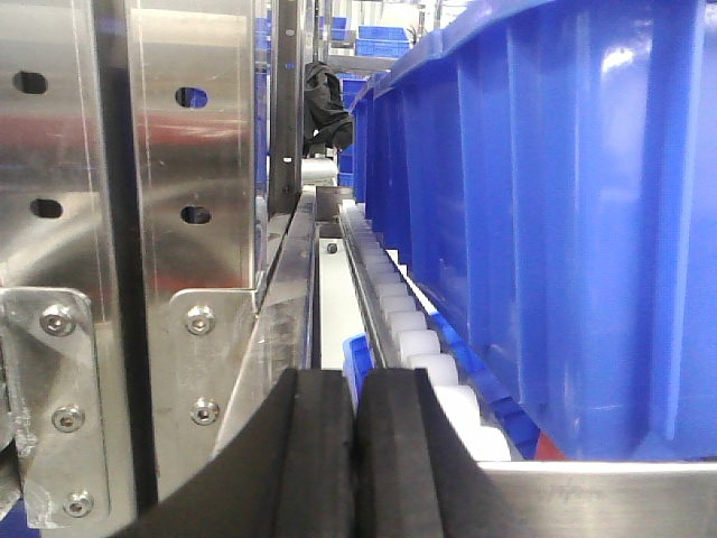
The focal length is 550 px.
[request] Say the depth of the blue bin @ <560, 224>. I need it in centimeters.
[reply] approximately 20.3 centimeters
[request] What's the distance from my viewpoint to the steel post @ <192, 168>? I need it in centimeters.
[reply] approximately 22.5 centimeters
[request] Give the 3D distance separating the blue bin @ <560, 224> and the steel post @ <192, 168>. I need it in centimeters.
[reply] approximately 14.4 centimeters
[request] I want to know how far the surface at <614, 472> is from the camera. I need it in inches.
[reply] approximately 6.9 inches
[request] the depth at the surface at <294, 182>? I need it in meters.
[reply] approximately 0.881 meters
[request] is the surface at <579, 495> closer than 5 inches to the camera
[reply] no
